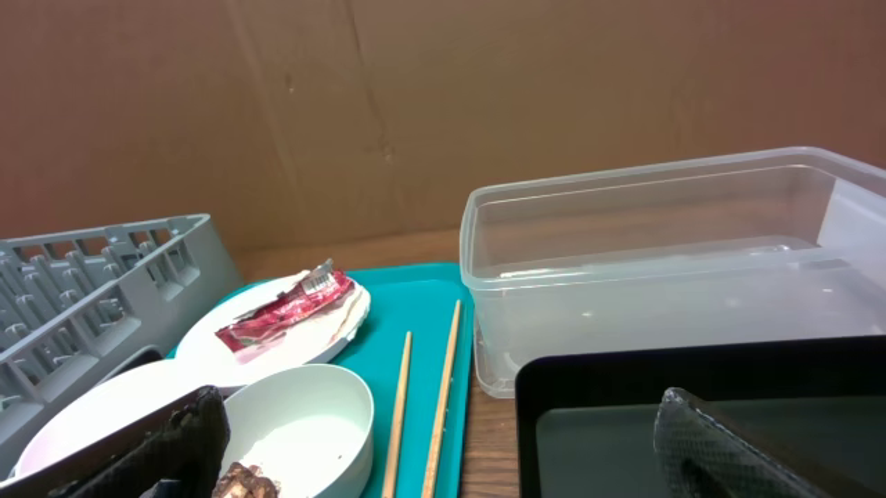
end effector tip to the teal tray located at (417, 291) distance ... 40.2 centimeters
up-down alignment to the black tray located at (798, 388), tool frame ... 13.0 centimeters down
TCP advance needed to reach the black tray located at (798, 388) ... 15.3 centimeters
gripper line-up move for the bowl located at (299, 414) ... 10.4 centimeters to the left, 17.9 centimeters down
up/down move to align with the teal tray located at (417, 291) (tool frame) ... 17.9 centimeters down
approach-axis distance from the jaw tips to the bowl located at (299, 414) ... 17.7 centimeters
